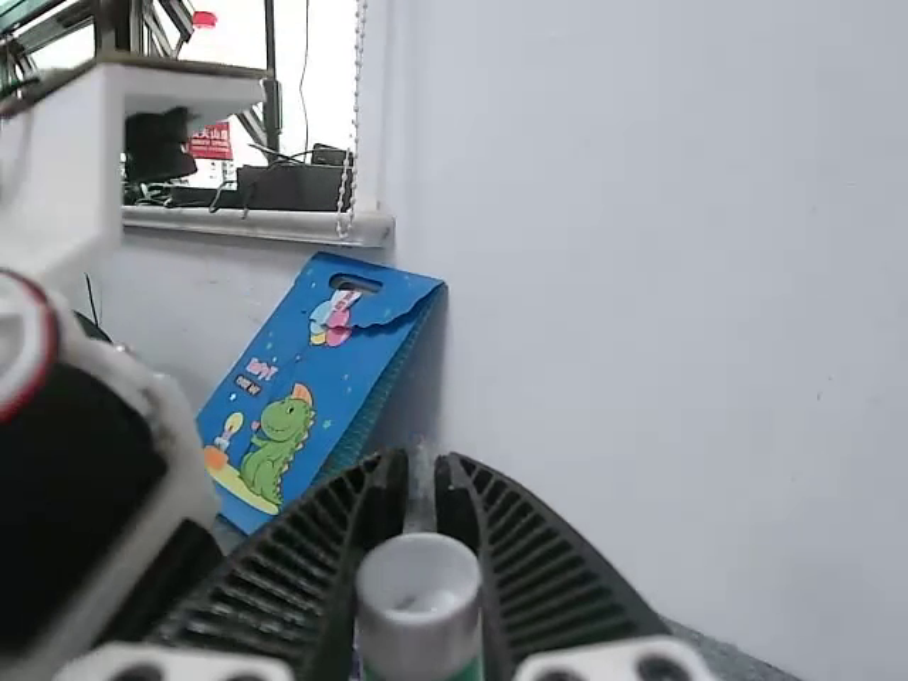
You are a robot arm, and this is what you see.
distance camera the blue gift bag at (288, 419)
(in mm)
572 mm.
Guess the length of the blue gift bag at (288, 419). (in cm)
26.3 cm.
